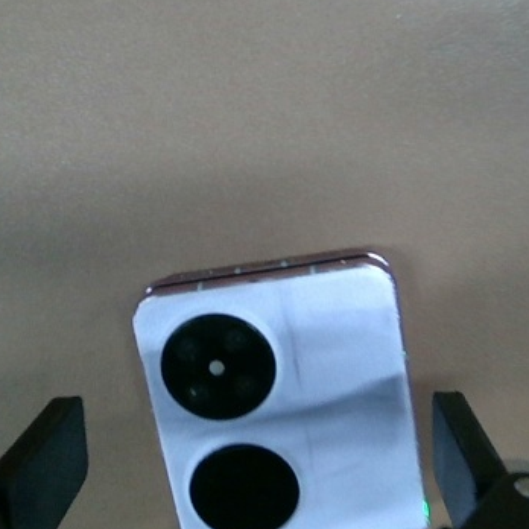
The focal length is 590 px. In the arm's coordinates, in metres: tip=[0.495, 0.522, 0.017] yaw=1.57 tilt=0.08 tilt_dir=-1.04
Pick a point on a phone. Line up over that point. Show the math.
Phone: pixel (274, 417)
Going straight down, the gripper lands at: (259, 403)
Error right in the image: about 0.004 m
Error up in the image: about -0.003 m
Image right, in the arm's axes = (cos(yaw), sin(yaw)) = (cos(1.57), sin(1.57)) = (0.001, 1.000)
Image up, in the arm's axes = (-sin(yaw), cos(yaw)) = (-1.000, 0.001)
Move = error right * image right + error up * image up = 0.004 * (0.001, 1.000) + (-0.003) * (-1.000, 0.001) = (0.003, 0.004) m
Goal = tip + move = (0.495, 0.522) + (0.003, 0.004) = (0.498, 0.526) m
Distance to move = sqrt(0.003^2 + 0.004^2) = 0.005 m
Lined up to begin with (within 0.02 m)? 0.005 < 0.02, so yes
